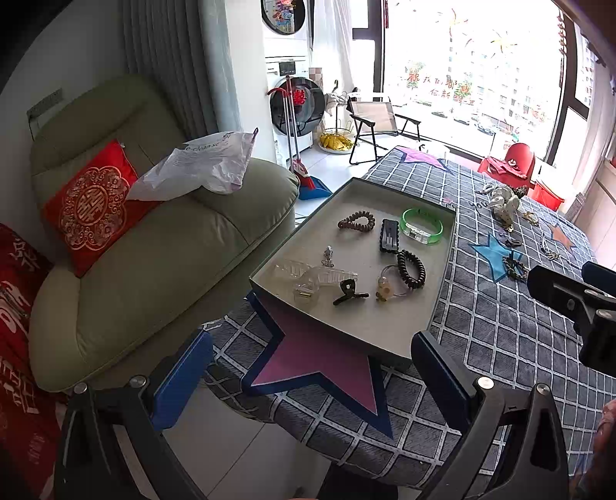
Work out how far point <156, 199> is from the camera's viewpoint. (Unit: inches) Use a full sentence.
Relative to the camera, point <156, 199> sits at a depth of 23.7 in.
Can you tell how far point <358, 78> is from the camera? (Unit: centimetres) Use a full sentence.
From the viewpoint of this photo, point <358, 78> is 163.4 cm away.
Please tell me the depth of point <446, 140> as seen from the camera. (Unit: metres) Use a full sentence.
Point <446, 140> has a depth from the camera of 1.733 m.
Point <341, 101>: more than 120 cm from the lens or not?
yes
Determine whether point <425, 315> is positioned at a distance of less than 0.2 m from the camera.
no
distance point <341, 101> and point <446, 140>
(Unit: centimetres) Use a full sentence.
distance from point <341, 101> to point <446, 140> is roughly 103.7 cm
